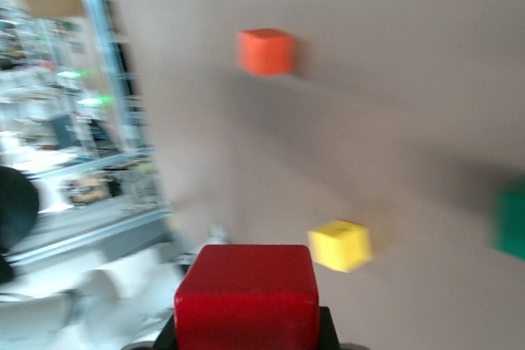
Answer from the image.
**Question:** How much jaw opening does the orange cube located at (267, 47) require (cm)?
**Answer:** about 7.4cm

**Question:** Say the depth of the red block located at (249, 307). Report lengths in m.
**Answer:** about 0.125m

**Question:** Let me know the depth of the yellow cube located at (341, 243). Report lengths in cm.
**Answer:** about 46.1cm

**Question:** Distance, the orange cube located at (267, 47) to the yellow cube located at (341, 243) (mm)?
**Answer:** about 273mm

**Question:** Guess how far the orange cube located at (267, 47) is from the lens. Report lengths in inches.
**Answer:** about 18.5in

